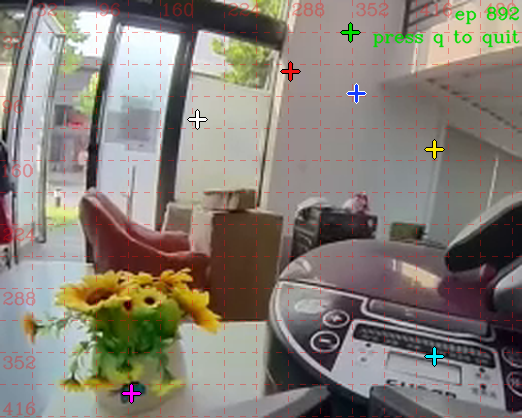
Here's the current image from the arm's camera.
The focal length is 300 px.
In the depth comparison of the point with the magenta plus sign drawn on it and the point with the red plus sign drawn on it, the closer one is the point with the magenta plus sign drawn on it.
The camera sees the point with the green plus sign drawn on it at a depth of 3.15 meters.
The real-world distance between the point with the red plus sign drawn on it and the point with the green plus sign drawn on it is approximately 0.89 meters.
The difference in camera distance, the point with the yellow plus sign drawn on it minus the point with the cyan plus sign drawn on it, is 3.58 meters.
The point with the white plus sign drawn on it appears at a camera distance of 3.16 meters.
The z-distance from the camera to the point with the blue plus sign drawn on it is 3.29 meters.
